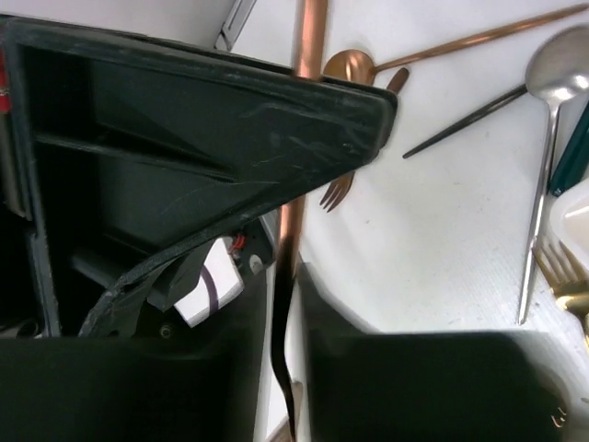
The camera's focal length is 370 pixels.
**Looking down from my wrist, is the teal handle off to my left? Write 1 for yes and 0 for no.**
0

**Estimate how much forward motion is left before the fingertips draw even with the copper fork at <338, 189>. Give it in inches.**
8 inches

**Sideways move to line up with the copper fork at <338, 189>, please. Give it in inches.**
2 inches right

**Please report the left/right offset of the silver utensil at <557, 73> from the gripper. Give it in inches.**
7 inches right

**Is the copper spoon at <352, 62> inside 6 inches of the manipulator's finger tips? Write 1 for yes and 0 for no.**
0

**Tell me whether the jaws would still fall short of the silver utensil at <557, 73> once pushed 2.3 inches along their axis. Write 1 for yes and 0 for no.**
1

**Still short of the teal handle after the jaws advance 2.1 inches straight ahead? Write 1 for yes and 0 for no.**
1

